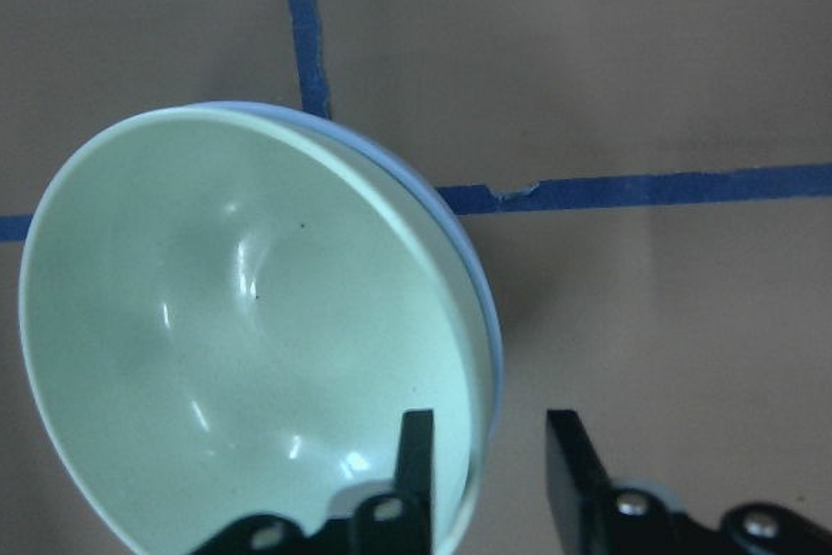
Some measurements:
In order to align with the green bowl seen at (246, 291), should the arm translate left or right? left
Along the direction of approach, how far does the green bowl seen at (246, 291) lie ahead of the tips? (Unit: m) 0.07 meters
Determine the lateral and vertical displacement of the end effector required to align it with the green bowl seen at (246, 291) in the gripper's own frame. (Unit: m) 0.08 meters to the left / 0.03 meters up
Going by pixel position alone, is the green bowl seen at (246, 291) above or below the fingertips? above
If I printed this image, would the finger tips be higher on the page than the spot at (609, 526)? yes
